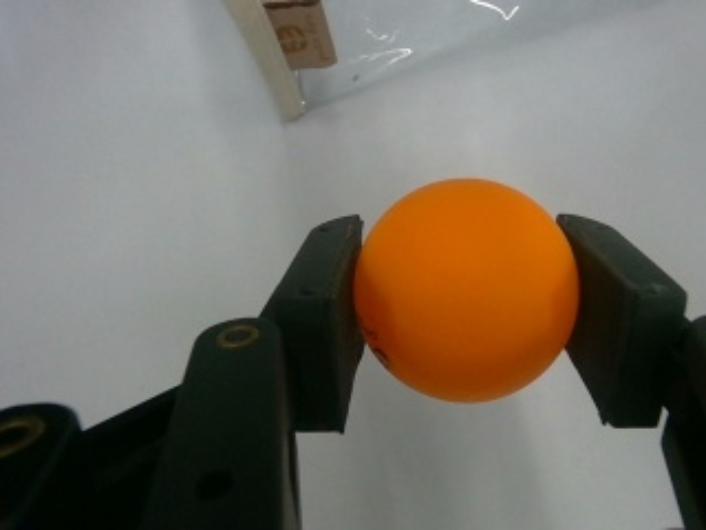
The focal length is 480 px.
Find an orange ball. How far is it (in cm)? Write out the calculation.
Location: (466, 277)
Opposite edges: (389, 213), (544, 368)
Apparent span = √((544 − 389)² + (368 − 213)²) = 219 px
Actual span ≈ 4.1 cm
Depth = focal length × actual span ÷ apparent span = 480 × 4.1 ÷ 219 = 9.0 cm
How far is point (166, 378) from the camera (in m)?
0.200
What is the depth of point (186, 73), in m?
0.210
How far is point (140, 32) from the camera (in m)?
0.215
